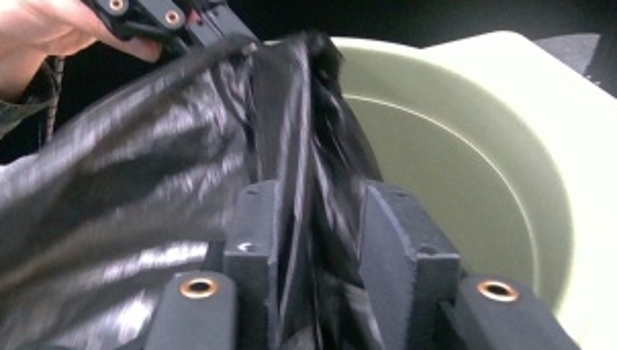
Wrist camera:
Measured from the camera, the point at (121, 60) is 119 cm away.
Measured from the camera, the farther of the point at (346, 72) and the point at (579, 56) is the point at (579, 56).
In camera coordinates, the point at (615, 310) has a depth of 32 cm.
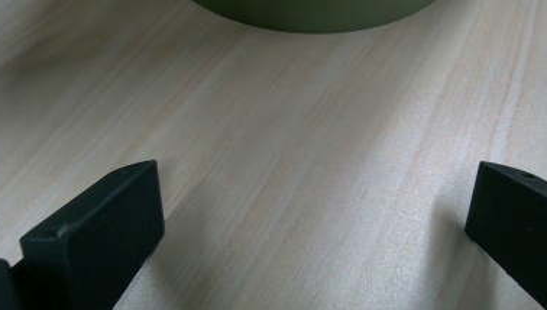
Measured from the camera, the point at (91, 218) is 6 cm away.
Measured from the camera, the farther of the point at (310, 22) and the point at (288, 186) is the point at (310, 22).
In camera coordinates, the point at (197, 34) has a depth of 14 cm.
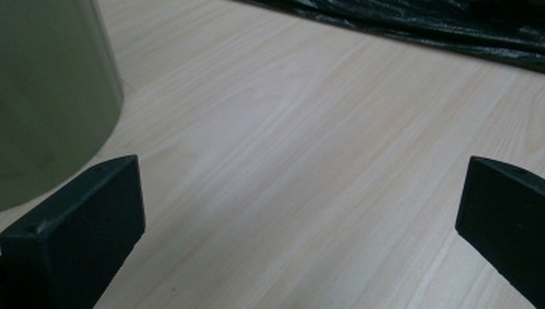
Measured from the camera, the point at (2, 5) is 13 cm away.
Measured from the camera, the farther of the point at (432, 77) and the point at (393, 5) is the point at (393, 5).
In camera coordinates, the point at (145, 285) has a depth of 19 cm.
